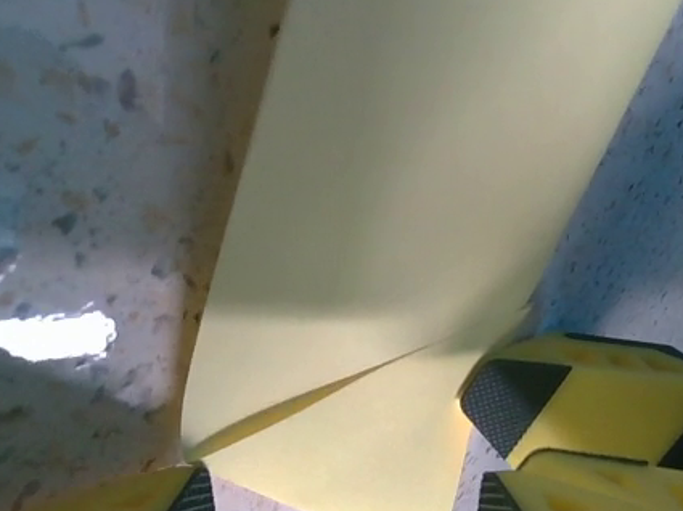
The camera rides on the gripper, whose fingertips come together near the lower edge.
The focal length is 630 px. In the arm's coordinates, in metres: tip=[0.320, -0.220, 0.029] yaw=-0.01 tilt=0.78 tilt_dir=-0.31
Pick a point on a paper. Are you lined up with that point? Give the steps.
Paper: pixel (474, 26)
Going straight down, the gripper lands at: (268, 421)
Offset right in the picture ≈ 0.041 m
Offset up in the picture ≈ 0.055 m
Picture right, in the arm's axes = (cos(yaw), sin(yaw)) = (cos(-0.01), sin(-0.01)) = (1.000, -0.010)
Picture up, in the arm's axes = (-sin(yaw), cos(yaw)) = (0.010, 1.000)
Move = offset right × picture right + offset up × picture up = 0.041 × (1.000, -0.010) + 0.055 × (0.010, 1.000) = (0.042, 0.055) m
New position = tip + move = (0.320, -0.220) + (0.042, 0.055) = (0.362, -0.165) m
Length of the move = √(0.042² + 0.055²) = 0.069 m
Lined up (within 0.02 m)? 0.069 ≥ 0.02, so no
